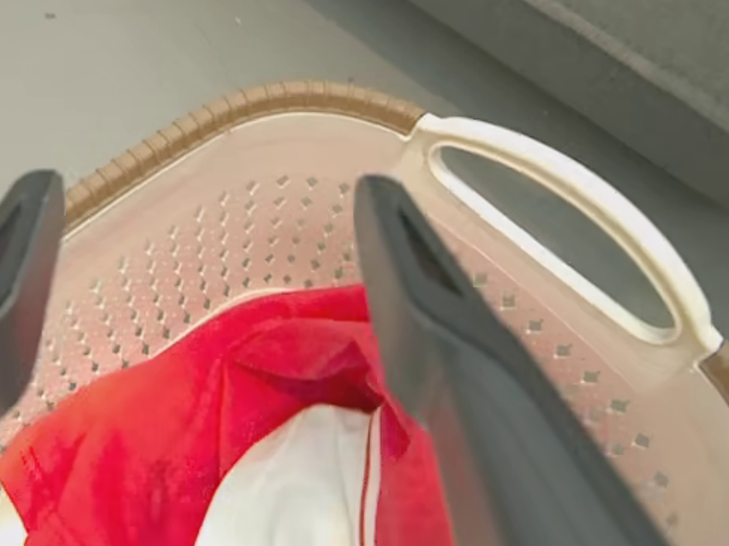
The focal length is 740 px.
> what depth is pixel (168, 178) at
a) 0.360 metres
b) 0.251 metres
b
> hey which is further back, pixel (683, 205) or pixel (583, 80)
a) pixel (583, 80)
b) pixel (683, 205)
b
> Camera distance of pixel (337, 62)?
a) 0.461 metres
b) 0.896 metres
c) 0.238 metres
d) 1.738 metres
a
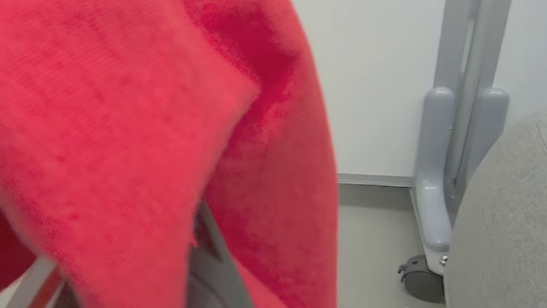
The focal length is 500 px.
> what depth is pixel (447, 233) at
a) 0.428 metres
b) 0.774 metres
b
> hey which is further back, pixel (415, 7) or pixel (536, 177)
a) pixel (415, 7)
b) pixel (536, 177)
a
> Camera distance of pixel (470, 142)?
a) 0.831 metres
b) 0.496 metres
a
